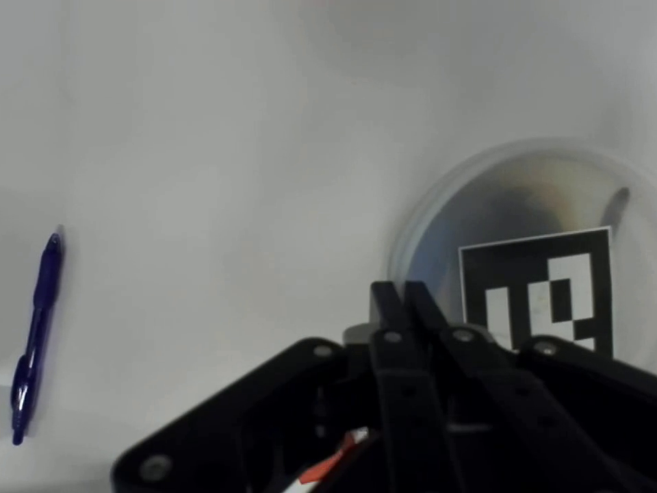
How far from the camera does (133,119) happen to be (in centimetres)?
27.9

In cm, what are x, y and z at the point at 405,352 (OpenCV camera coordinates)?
(1.8, 2.5, 12.0)

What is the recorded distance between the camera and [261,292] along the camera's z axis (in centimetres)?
28.7

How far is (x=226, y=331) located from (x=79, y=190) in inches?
4.69

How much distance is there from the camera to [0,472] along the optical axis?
1.078 ft

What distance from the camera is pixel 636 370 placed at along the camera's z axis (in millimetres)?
114

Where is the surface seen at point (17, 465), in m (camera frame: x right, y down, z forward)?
(-0.207, 0.146, 0.326)

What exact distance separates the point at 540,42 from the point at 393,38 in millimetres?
70

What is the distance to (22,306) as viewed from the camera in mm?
308

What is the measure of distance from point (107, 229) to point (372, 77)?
174mm

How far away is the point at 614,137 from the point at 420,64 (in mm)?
101

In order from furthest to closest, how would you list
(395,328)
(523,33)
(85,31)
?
(85,31)
(523,33)
(395,328)

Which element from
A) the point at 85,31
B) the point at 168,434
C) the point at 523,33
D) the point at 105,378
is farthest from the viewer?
the point at 105,378

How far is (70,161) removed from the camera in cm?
28.8

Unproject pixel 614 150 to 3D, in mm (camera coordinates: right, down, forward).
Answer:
(140, -47, 252)

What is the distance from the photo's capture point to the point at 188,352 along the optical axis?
0.299 m

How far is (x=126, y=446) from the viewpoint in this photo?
0.313 meters

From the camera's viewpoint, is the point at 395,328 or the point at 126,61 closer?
the point at 395,328

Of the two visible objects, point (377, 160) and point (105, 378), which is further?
point (105, 378)

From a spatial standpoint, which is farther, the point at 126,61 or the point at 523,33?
the point at 126,61

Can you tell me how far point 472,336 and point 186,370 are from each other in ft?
0.714

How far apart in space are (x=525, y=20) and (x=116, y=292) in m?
0.266

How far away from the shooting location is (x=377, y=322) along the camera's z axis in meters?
0.148
